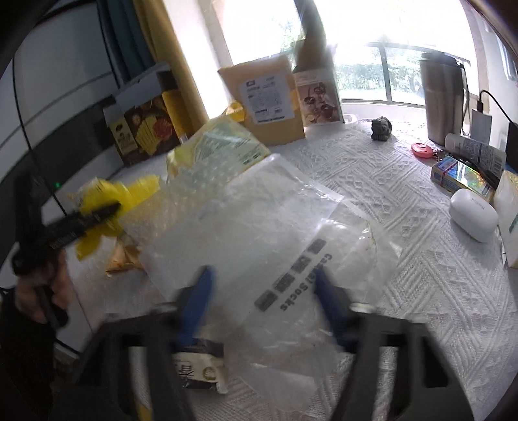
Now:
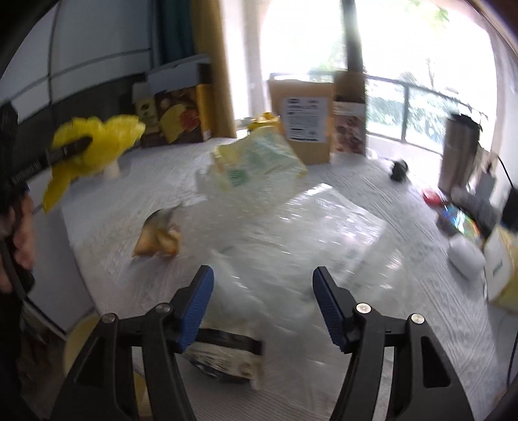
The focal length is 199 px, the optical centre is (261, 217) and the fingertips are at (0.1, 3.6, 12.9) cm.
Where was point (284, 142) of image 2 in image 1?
[241, 128]
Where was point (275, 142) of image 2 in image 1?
[230, 130]
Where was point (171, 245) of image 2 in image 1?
[140, 259]
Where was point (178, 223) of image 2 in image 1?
[145, 237]
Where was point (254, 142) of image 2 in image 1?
[205, 137]
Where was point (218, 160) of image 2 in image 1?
[172, 164]
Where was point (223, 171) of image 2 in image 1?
[178, 174]
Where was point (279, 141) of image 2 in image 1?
[235, 128]
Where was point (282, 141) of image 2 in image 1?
[239, 127]
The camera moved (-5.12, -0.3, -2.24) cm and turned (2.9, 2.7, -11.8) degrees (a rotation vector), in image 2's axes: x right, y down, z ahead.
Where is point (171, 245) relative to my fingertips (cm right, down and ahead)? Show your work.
Match in image 1: (140, 259)
Lens distortion: too large to triangulate
Depth by eye: about 20.0 cm
Right of the camera: about -9.9 cm
Down from the camera: about 3.1 cm
Offset = (right, down, depth) - fingertips = (-9.9, 3.1, 20.0) - (0.1, 3.6, 12.9) = (-10.0, -0.5, 7.1) cm
Between the fingers? no
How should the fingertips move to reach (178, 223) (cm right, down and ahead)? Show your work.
Match in image 1: (145, 237)
Lens distortion: too large to triangulate
Depth by eye: about 19.9 cm
Right of the camera: about -8.9 cm
Down from the camera: about 0.7 cm
Offset = (right, down, depth) - fingertips = (-8.9, 0.7, 19.9) - (0.1, 3.6, 12.9) = (-9.0, -2.9, 7.0) cm
Between the fingers? no
